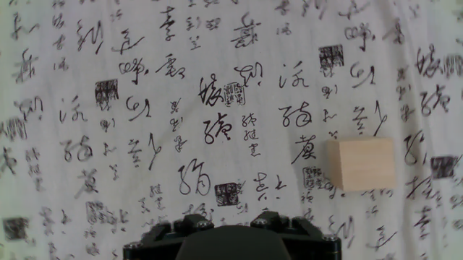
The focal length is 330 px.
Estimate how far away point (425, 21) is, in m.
0.42
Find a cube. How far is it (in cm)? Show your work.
Position in the image: (360, 155)
Endpoints: (359, 137), (363, 190)
Apparent size = √((363 - 359)² + (190 - 137)²) = 53 px
Real size ≈ 6.1 cm
Distance = focal length · real size / apparent size = 330 · 6.1 / 53 = 38.0 cm
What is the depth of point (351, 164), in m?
0.38
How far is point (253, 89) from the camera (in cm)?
43.6
